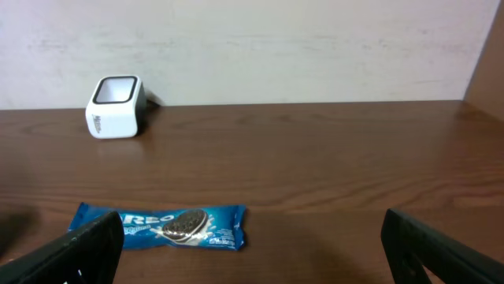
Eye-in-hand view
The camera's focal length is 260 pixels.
How far must you still advance to be level with the Oreo pack? Answer in m. Tell me briefly. -> 0.144 metres ahead.
sideways move needed to align with the Oreo pack? Answer in m. Tell me briefly. -> About 0.098 metres to the left, I think.
